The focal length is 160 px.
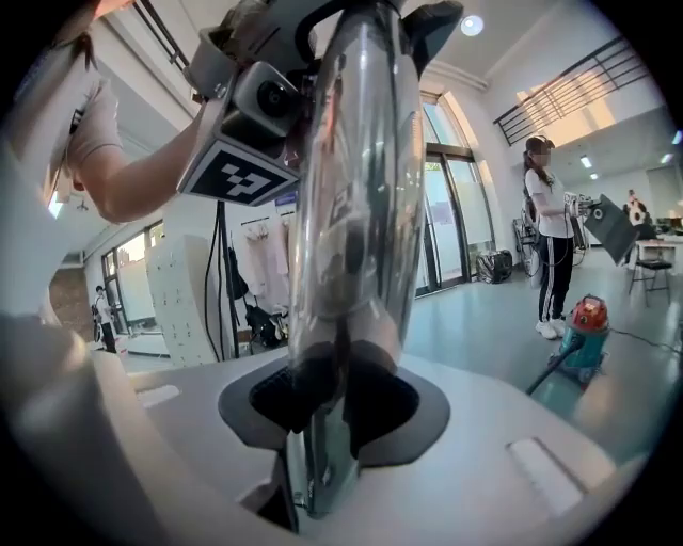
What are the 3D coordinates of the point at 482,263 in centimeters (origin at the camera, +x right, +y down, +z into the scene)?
(263.4, -3.5, 234.7)

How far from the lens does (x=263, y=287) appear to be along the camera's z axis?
1.838m

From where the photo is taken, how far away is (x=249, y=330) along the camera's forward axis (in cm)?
203.9

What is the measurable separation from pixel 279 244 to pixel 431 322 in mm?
1863

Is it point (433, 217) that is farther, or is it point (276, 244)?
point (433, 217)

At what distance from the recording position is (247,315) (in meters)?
1.682

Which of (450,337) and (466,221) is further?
(466,221)

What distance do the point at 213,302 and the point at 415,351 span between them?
2.473m

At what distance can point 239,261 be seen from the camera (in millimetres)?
1589

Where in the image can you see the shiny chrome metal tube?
(359, 192)

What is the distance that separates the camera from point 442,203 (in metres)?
2.484

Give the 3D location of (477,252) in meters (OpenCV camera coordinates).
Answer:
(2.763, -0.269, 2.596)

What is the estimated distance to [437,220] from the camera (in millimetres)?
2484

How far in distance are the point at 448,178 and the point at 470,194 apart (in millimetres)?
612

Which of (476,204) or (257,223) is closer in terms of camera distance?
(257,223)

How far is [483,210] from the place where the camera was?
2552mm

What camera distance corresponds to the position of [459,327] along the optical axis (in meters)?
1.340

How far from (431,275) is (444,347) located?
1623 mm
